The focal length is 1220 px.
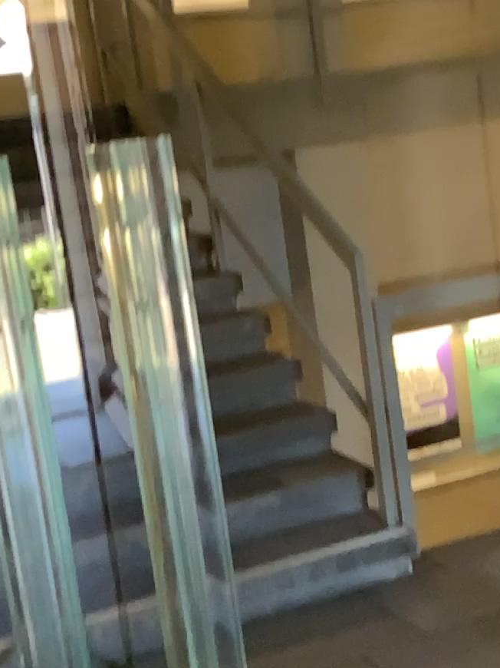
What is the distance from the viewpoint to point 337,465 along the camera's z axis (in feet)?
14.5

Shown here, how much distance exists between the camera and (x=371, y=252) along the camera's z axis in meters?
4.07

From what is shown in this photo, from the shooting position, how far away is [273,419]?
4653 mm

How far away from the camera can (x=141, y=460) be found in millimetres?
1881

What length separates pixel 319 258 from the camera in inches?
158

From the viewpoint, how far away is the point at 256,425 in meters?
4.63

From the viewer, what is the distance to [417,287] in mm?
4293

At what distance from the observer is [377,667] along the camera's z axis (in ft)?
11.2
